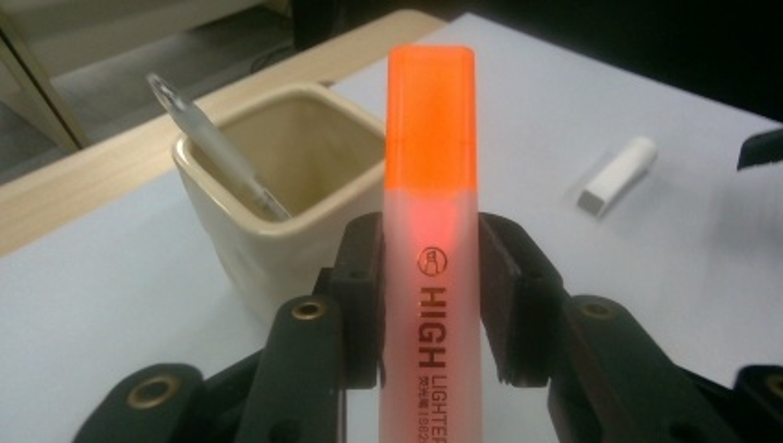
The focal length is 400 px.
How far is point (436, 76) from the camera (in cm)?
8.6
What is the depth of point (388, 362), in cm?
7.8
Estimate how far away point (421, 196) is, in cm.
8.2
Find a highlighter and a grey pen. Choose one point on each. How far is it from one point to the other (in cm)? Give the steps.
Highlighter: pixel (431, 371), depth ≈ 7.7 cm
Grey pen: pixel (189, 115), depth ≈ 16.3 cm
Difference across the image ≈ 11.5 cm
Depth difference = 16.3 - 7.7 = 8.6 cm
Straight-line distance = sqrt(difference across the image^2 + depth difference^2) = sqrt(11.5^2 + 8.6^2) = 14.4 cm
